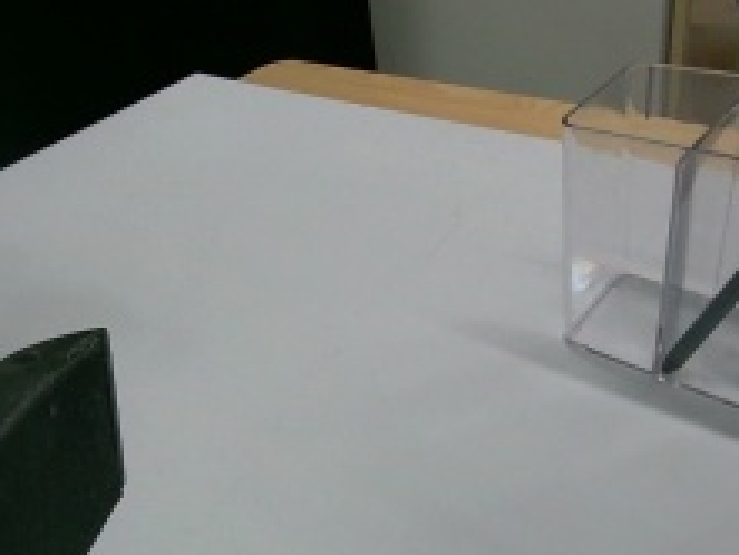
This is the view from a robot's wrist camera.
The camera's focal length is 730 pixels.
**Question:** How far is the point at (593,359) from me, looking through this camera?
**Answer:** The picture puts the point at (593,359) at a depth of 0.30 meters.

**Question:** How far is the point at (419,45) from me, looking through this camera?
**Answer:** The picture puts the point at (419,45) at a depth of 1.78 meters.

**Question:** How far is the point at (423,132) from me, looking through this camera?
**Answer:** The picture puts the point at (423,132) at a depth of 0.50 meters.

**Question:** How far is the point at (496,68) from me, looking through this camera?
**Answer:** The picture puts the point at (496,68) at a depth of 1.68 meters.

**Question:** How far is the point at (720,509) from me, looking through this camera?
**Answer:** The picture puts the point at (720,509) at a depth of 0.23 meters.

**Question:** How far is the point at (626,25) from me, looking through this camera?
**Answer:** The picture puts the point at (626,25) at a depth of 1.45 meters.

